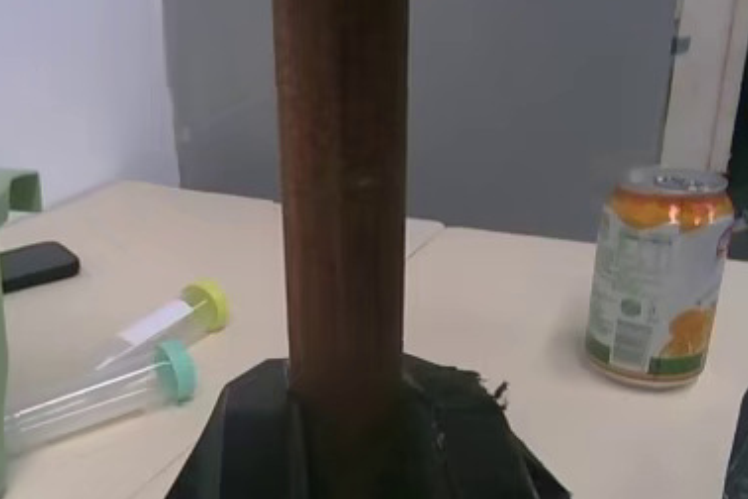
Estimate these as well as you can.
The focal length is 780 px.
How big is the can along its longest side?
4.2 inches
the depth at the can?
14.1 inches
